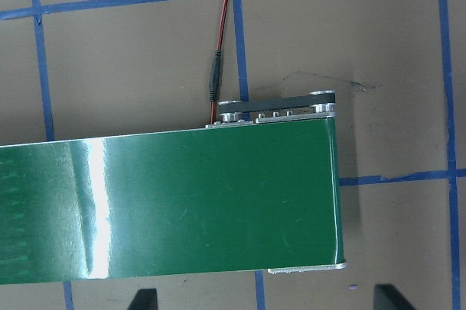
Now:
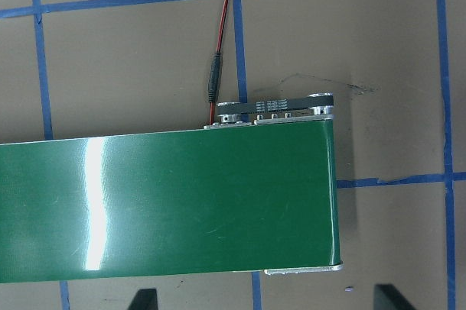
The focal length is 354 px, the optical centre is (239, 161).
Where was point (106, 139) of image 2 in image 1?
[107, 139]
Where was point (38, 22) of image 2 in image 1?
[38, 23]
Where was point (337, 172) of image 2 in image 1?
[340, 170]
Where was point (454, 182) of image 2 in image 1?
[458, 178]
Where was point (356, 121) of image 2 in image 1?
[359, 119]
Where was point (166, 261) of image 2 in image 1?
[169, 261]
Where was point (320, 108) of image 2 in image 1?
[322, 106]
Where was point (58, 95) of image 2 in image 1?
[59, 96]
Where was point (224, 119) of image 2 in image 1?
[226, 118]
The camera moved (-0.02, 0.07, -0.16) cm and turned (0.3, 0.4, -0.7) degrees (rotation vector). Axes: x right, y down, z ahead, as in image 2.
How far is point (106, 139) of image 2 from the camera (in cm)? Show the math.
In image 1: (107, 139)
Lens distortion: small
With the camera's turn undone = (107, 139) rotated by (-0.3, -0.4, 0.7) degrees = (104, 139)
Shift in x = 104 - 106 = -2 px, too small to triangulate
Depth by eye: about 36.8 cm
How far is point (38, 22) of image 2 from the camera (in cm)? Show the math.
In image 1: (38, 23)
Lens distortion: small
With the camera's turn undone = (38, 23) rotated by (-0.3, -0.4, 0.7) degrees = (37, 22)
Shift in x = 37 - 38 = -1 px, too small to triangulate
Depth by eye: about 42.7 cm
